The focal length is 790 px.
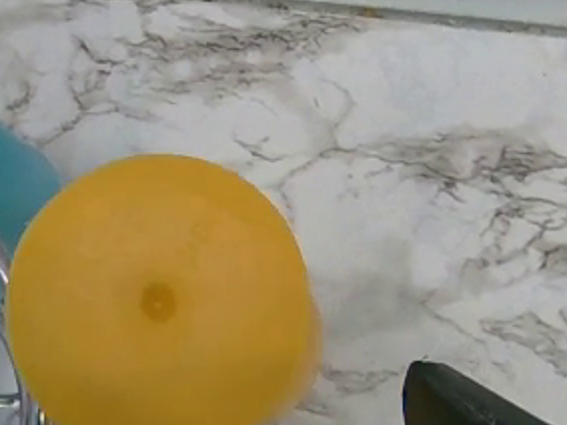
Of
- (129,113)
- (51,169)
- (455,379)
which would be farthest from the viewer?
(129,113)

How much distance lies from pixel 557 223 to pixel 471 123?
7.1cm

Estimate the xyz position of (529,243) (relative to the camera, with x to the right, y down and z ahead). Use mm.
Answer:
(131, 17, 432)

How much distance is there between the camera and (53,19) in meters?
0.473

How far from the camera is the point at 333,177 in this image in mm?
444

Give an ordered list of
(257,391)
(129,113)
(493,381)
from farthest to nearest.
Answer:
1. (129,113)
2. (493,381)
3. (257,391)

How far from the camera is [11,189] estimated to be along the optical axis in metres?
0.321

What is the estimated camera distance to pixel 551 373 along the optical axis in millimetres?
416

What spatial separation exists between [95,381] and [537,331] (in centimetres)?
29.8

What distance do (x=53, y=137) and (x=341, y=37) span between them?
17.6 cm

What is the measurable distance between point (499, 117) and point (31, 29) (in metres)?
0.277

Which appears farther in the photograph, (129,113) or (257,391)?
(129,113)

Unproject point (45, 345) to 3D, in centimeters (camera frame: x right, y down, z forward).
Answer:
(-5.8, 3.2, 18.5)

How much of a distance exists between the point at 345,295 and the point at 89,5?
23.1cm

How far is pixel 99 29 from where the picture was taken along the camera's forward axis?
47.1 centimetres

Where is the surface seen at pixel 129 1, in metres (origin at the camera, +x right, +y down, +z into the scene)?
(-0.093, -0.125, 0.475)

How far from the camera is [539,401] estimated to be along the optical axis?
0.413 m

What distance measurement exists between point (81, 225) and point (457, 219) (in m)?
0.283

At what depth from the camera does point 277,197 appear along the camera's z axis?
443 mm

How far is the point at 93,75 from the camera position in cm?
46.4

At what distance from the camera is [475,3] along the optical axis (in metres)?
0.466

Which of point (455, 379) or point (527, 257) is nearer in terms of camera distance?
point (455, 379)

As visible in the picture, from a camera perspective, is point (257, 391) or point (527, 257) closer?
point (257, 391)
